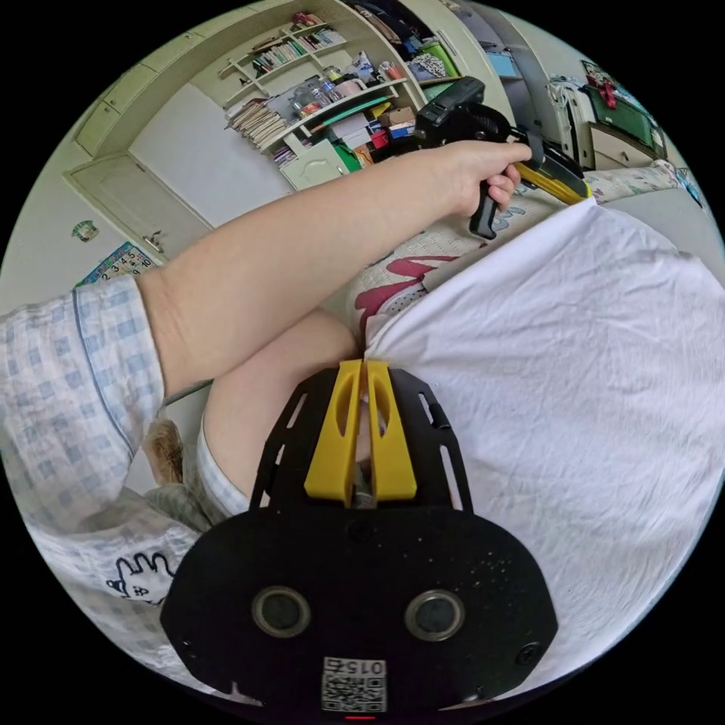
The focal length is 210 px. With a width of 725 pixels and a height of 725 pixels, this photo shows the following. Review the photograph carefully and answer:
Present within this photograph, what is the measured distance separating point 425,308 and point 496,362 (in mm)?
70

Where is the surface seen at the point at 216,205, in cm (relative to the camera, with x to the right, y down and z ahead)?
(-150.8, -172.2, 154.9)

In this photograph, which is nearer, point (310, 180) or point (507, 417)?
point (507, 417)

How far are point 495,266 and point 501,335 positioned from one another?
0.070 metres

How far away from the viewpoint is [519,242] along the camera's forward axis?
152 millimetres

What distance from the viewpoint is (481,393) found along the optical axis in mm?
128

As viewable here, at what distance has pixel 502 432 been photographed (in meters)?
0.112

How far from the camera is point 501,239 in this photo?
0.195m

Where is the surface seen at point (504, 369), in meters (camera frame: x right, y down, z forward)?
(0.100, 0.000, 0.128)

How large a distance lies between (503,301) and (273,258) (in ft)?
0.567

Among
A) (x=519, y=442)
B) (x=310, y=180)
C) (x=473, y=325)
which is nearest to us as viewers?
(x=519, y=442)

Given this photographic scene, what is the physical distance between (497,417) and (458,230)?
0.260 m

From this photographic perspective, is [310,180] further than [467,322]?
Yes

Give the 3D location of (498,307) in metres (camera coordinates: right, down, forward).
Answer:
(0.109, -0.049, 0.144)

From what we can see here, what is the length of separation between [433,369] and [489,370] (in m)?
0.041

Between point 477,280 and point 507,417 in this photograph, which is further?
point 477,280

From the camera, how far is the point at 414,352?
0.163 m

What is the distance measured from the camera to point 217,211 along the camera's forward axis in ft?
5.254

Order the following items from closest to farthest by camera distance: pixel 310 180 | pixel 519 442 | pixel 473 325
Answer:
pixel 519 442, pixel 473 325, pixel 310 180

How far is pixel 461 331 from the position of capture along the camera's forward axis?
0.152 metres

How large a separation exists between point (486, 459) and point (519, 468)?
0.071 ft

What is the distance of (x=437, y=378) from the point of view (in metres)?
0.146

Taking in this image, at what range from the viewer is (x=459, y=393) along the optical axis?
0.445 feet
